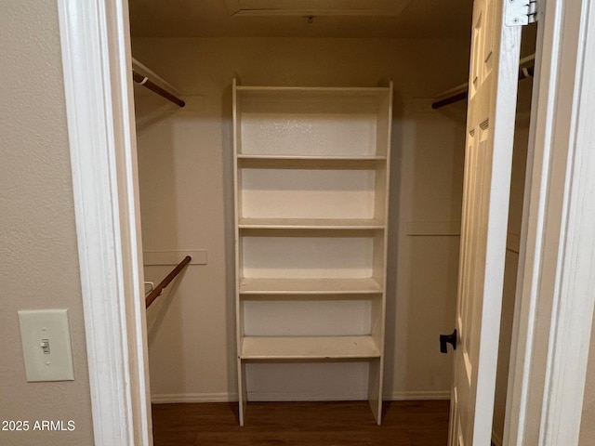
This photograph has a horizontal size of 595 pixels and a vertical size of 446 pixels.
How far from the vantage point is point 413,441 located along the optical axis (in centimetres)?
227

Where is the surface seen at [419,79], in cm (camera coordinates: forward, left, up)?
(238, -77, 91)

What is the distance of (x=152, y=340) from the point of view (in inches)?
101

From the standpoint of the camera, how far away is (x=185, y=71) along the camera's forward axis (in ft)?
7.66

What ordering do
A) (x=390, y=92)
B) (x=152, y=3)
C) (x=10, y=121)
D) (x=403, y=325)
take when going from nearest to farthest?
(x=10, y=121) < (x=152, y=3) < (x=390, y=92) < (x=403, y=325)

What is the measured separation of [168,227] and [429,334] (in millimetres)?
1917

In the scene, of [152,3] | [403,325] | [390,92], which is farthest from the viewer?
[403,325]

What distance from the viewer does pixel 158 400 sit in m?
2.62

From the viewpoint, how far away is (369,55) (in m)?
2.35

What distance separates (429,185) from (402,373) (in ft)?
4.37

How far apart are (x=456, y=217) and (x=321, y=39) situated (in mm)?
1437

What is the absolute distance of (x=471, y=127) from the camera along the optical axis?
1149 millimetres

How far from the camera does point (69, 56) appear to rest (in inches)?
23.4

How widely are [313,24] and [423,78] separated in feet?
2.59

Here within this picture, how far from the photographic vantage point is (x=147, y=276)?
8.21 ft

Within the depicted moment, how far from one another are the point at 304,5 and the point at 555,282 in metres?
1.65

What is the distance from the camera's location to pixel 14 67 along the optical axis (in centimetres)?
61

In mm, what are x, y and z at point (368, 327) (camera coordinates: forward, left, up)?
(2598, -491, -721)

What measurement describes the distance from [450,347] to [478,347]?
1540 millimetres

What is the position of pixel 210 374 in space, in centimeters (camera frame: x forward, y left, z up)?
(262, 60, -106)

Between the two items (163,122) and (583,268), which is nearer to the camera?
(583,268)

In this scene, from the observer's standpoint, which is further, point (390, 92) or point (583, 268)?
point (390, 92)
